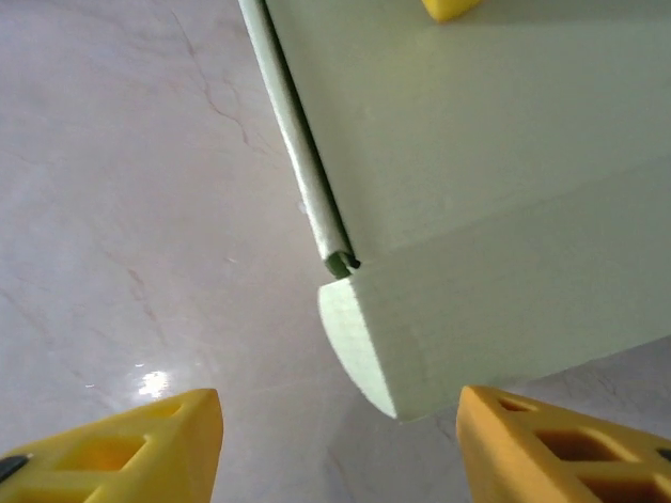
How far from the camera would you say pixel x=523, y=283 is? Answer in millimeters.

101 mm.

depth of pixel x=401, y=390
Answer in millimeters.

101 mm.

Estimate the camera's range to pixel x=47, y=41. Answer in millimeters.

190 mm.

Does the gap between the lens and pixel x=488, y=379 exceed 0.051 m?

Yes.

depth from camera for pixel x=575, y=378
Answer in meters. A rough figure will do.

0.13 m.

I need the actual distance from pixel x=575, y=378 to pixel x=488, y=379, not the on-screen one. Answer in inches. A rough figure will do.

2 in.

